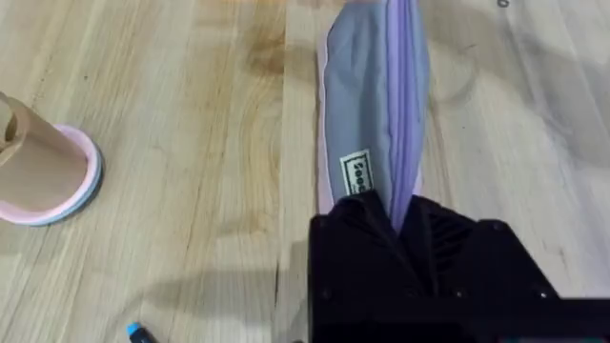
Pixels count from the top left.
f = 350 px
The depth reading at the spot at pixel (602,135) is 29.9 centimetres.
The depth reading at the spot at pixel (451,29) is 34.5 centimetres.
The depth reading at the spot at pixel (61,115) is 29.6 centimetres.
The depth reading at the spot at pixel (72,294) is 23.9 centimetres.
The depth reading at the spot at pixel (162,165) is 27.9 centimetres.
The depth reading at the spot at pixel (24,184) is 22.0 centimetres.
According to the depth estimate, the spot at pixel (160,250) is 25.2 centimetres from the camera.
